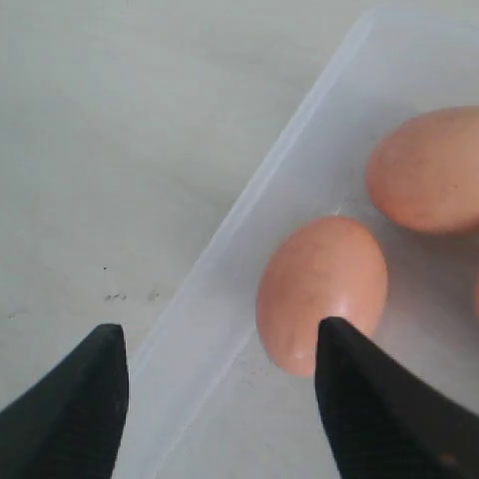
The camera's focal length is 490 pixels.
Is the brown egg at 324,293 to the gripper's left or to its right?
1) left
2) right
2) right
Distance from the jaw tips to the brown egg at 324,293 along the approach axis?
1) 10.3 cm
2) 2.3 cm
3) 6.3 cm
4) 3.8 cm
4) 3.8 cm
